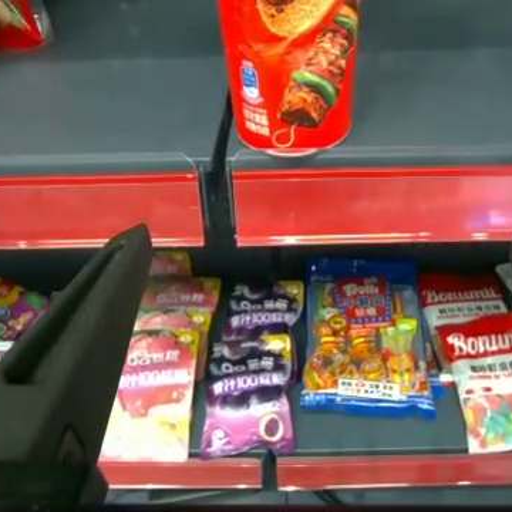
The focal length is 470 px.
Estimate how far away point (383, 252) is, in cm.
68.9
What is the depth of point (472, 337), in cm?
58.7
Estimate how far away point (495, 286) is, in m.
0.674
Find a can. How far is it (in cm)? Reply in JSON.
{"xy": [289, 36], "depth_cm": 19.9}
